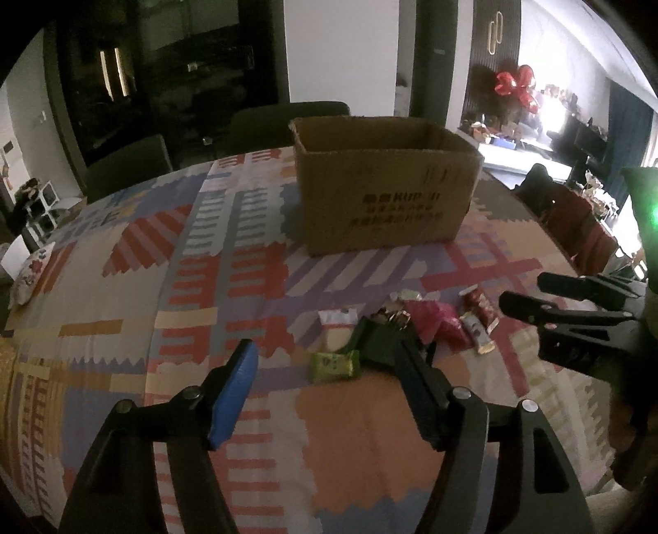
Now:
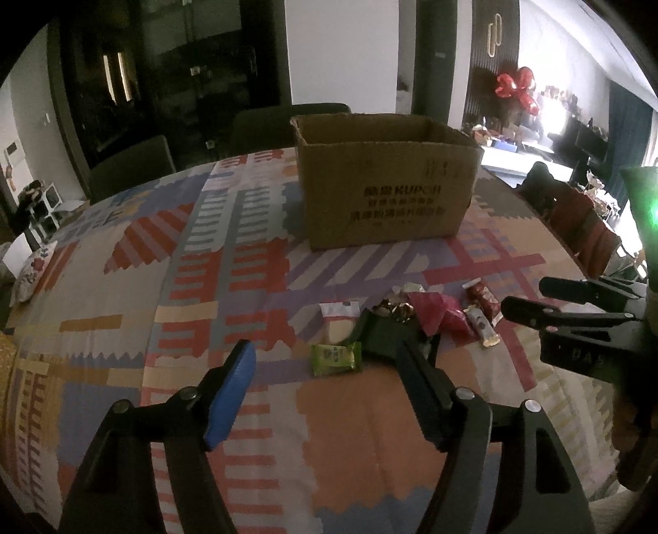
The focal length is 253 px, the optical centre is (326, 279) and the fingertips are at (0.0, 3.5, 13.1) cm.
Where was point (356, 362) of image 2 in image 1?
[354, 370]
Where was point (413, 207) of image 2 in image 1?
[412, 213]
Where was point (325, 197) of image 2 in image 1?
[324, 204]
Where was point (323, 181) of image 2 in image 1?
[322, 189]
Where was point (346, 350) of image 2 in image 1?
[344, 358]
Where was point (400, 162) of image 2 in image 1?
[399, 169]
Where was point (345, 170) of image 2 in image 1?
[344, 178]
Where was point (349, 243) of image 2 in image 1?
[348, 247]
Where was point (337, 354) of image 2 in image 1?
[335, 362]
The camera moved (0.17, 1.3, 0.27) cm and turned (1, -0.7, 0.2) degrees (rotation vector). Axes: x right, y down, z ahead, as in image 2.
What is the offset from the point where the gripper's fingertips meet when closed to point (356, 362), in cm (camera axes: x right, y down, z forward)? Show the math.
Match in image 1: (354, 370)
Lens distortion: too large to triangulate
Depth ≈ 22.9 cm
Right of the camera ≈ 2.9 cm
Down from the camera ≈ 7.9 cm
Offset = (right, down, depth) - fingertips = (2.9, 7.9, 22.9) - (0.0, 3.5, 13.1) = (2.9, 4.4, 9.8) cm
Would closing now pinch that exact spot? no
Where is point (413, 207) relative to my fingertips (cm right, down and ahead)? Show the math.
Match in image 1: (412, 213)
Lens distortion: too large to triangulate
Depth ≈ 30.6 cm
Right of the camera ≈ 11.4 cm
Down from the camera ≈ -9.3 cm
Offset = (right, down, depth) - fingertips = (11.4, -9.3, 30.6) - (0.0, 3.5, 13.1) = (11.4, -12.8, 17.5) cm
Would closing now pinch that exact spot? no
